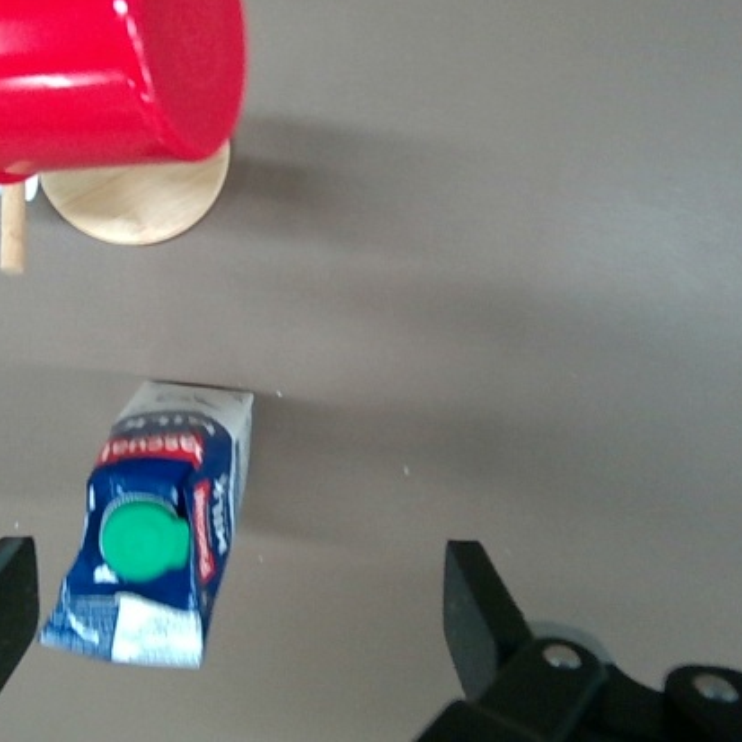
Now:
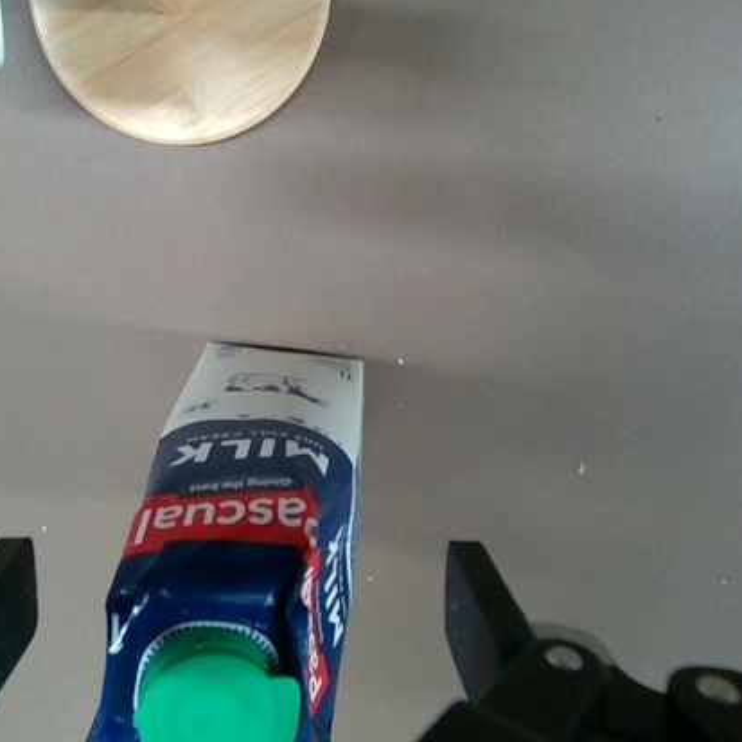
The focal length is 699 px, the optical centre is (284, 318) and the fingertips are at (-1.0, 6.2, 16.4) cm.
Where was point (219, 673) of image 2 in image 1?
[146, 517]
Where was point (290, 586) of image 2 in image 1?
[185, 479]
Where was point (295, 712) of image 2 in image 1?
[186, 542]
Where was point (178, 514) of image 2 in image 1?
[126, 447]
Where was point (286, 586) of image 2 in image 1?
[183, 478]
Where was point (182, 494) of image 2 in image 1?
[128, 439]
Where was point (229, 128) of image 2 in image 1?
[162, 235]
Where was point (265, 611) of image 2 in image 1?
[171, 490]
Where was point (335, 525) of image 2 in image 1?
[218, 470]
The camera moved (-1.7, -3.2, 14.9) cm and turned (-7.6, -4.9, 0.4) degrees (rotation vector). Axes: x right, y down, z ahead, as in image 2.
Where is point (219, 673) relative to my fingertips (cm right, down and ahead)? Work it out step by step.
Match in image 1: (146, 517)
Lens distortion: small
With the camera's turn undone = (146, 517) rotated by (7.6, 4.9, -0.4) degrees = (211, 419)
Shift in y = 419 - 673 = -254 px
Pixels from centre = 419 - 318 = 101 px
Depth = (focal length · move down - pixels from centre · move ahead) / shift = (699 · (-3.2) - 101 · 14.9) / (-254) = (-2236.8 - 1504.9) / (-254) = -3741.7 / (-254) = 14.7 cm
Right of the camera = (x - centre x) · depth / focal length = (219 - 284) · 14.7 / 699 = -1.4 cm
Down from the camera = (y - centre y) · depth / focal length = (673 - 318) · 14.7 / 699 = 7.5 cm
From the fingertips = (right, down, depth) - fingertips = (-1.4, 7.5, 14.7) - (-1.0, 6.2, 16.4) = (-0.4, 1.3, -1.7) cm
If I closed now, would that point be between the fingertips? maybe
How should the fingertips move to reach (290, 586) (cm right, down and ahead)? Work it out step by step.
Match in image 1: (185, 479)
Lens distortion: small
With the camera's turn undone = (185, 479) rotated by (7.6, 4.9, -0.4) degrees = (248, 383)
Shift in y = 383 - 586 = -203 px
Pixels from centre = 383 - 318 = 65 px
Depth = (focal length · move down - pixels from centre · move ahead) / shift = (699 · (-3.2) - 65 · 14.9) / (-203) = (-2236.8 - 968.5) / (-203) = -3205.3 / (-203) = 15.8 cm
Right of the camera = (x - centre x) · depth / focal length = (290 - 284) · 15.8 / 699 = 0.1 cm
Down from the camera = (y - centre y) · depth / focal length = (586 - 318) · 15.8 / 699 = 6.1 cm
From the fingertips = (right, down, depth) - fingertips = (0.1, 6.1, 15.8) - (-1.0, 6.2, 16.4) = (1.1, -0.1, -0.6) cm
If I closed now, would that point be between the fingertips? yes
